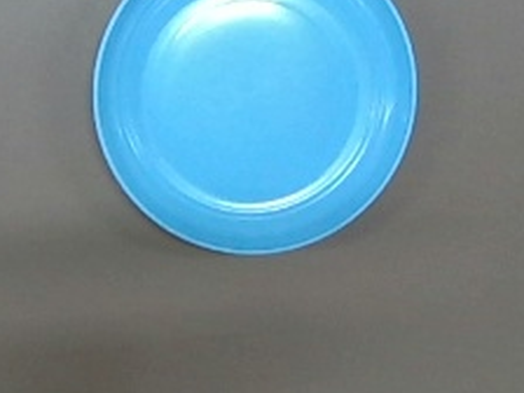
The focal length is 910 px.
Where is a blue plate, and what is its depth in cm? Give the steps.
Pixel: (256, 87)
Edges: (94, 92), (415, 92)
Size in the image = 415 - 94 = 321 px
Actual size ~ 19.5 cm
Distance from the camera = focal length * actual size / size in the image = 910 * 19.5 / 321 = 55.3 cm
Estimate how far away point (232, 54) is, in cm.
56.2
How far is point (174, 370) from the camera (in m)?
0.596
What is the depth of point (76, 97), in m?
0.569
